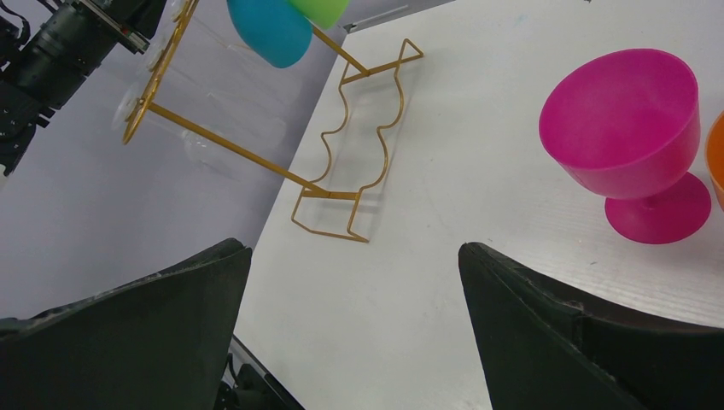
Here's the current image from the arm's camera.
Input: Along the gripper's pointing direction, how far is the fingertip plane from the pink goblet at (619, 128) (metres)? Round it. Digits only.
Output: 0.14
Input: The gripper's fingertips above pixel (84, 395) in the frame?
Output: yes
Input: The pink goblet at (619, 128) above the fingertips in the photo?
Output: yes
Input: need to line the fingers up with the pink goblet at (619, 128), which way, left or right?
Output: right
